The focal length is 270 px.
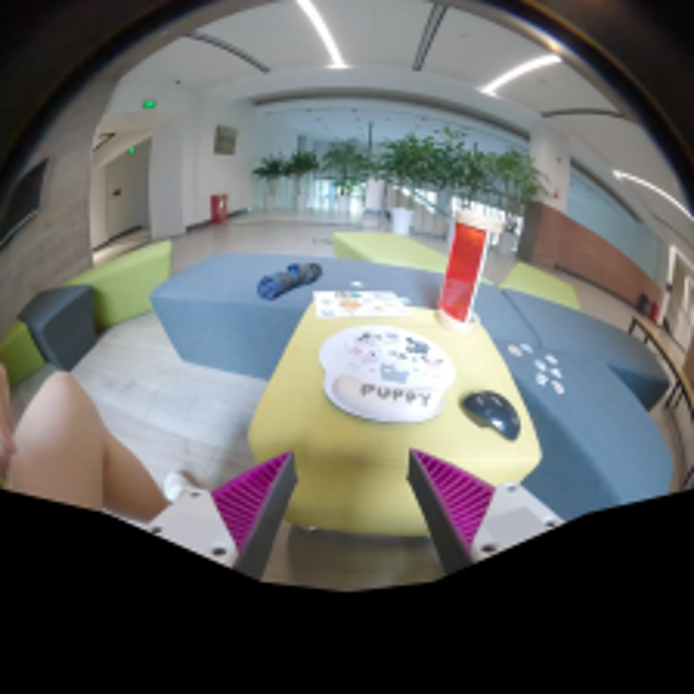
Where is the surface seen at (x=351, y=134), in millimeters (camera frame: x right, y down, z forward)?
(98, -4934, 4878)

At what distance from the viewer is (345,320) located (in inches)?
21.86

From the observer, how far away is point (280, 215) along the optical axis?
5109 millimetres

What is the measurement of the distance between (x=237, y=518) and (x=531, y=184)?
16.492 feet

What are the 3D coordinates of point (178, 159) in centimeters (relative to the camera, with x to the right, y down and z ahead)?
(-290.9, -320.8, 304.5)

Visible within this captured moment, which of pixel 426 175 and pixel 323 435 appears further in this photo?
pixel 426 175

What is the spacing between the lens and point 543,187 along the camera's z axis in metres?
2.971

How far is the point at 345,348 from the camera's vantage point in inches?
18.43

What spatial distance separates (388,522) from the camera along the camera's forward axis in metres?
0.417

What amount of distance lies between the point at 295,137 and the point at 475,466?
7270 millimetres

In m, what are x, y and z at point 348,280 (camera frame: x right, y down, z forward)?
(0.004, -0.218, 0.881)

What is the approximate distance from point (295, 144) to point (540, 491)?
24.038ft

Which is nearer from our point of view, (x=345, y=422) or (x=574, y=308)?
(x=345, y=422)

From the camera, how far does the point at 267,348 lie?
33.39 inches

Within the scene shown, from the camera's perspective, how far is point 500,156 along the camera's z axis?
2936 mm

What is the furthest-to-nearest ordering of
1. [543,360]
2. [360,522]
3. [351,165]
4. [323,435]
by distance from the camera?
[351,165], [543,360], [360,522], [323,435]

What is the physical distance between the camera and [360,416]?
0.339 meters

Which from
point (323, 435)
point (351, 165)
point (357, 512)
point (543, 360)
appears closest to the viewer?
point (323, 435)

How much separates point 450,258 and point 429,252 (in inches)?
35.10

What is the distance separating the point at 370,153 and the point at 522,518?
22.340 ft

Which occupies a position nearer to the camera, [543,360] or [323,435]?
[323,435]

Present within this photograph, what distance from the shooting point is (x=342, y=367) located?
1.383ft

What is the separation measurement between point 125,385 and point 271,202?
619.6cm
